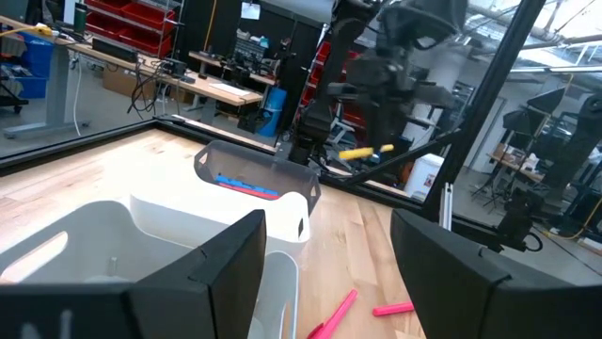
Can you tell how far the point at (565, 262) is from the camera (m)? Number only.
3.704
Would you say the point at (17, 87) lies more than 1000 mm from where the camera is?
Yep.
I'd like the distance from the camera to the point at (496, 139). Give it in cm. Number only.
458.8
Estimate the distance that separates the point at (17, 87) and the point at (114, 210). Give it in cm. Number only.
339.2
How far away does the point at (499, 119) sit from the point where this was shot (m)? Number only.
4.508
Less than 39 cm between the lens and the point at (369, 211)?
Nope.
